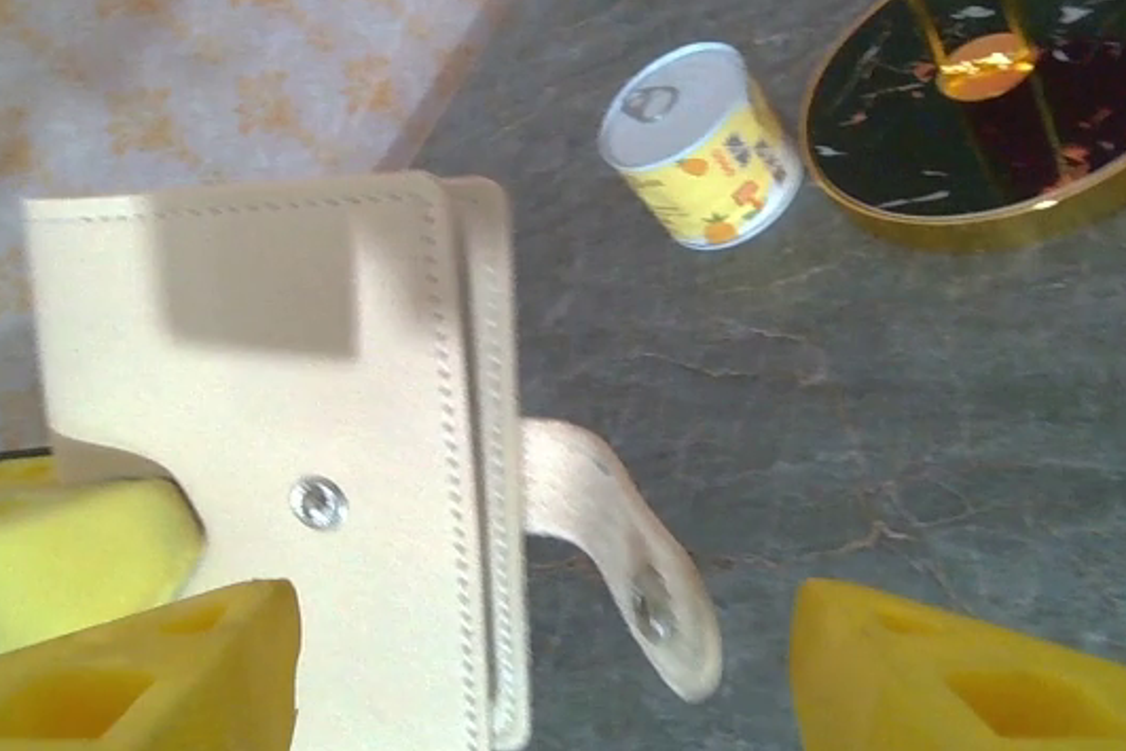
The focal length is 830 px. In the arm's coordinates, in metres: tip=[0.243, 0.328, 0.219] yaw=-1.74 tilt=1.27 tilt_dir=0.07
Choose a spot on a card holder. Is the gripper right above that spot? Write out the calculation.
Card holder: pixel (282, 422)
Spot straight below the gripper: below the image
Error right in the image ≈ -0.045 m
Error up in the image ≈ 0.039 m
Image right, in the arm's axes = (cos(yaw), sin(yaw)) = (cos(-1.74), sin(-1.74)) = (-0.168, -0.986)
Image up, in the arm's axes = (-sin(yaw), cos(yaw)) = (0.986, -0.168)
Move = error right × image right + error up × image up = -0.045 × (-0.168, -0.986) + 0.039 × (0.986, -0.168) = (0.046, 0.038) m
New position = tip + move = (0.243, 0.328) + (0.046, 0.038) = (0.289, 0.366) m
Length of the move = √(0.046² + 0.038²) = 0.060 m
Lined up (within 0.02 m)? 0.060 ≥ 0.02, so no
